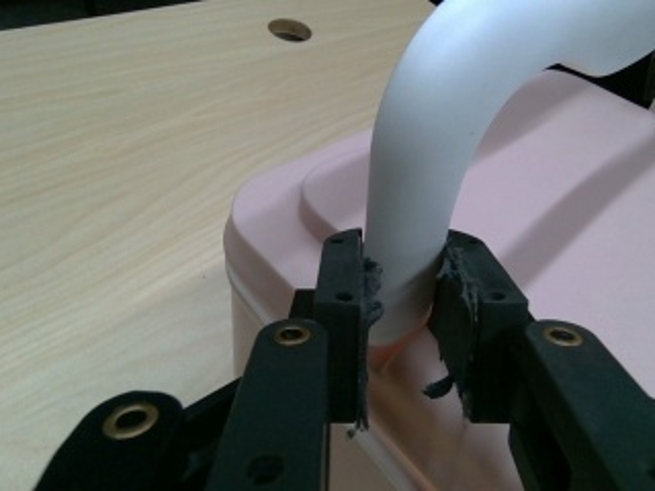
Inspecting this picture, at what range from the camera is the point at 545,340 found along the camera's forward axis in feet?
0.22

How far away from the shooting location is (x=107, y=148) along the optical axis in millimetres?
353

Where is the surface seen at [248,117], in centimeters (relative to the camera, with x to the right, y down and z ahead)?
(-7.0, -11.4, 40.3)

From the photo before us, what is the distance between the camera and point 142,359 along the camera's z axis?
26.0 cm

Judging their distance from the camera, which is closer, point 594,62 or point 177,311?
point 594,62

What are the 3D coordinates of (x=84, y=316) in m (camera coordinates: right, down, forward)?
(-0.141, 0.041, 0.270)

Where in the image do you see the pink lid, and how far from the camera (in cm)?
(582, 215), 17.4 cm

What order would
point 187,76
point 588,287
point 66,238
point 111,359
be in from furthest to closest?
point 187,76, point 66,238, point 111,359, point 588,287

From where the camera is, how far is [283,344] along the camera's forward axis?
0.231 ft

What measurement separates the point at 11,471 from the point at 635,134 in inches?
13.56

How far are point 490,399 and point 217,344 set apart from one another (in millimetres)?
218

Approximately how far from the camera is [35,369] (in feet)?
0.81

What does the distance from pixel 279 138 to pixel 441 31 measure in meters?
0.33

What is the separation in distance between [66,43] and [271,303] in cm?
40.3

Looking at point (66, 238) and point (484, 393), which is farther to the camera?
point (66, 238)

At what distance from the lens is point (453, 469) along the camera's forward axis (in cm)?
9.2

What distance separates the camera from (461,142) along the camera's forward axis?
0.08m

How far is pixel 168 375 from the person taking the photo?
0.26m
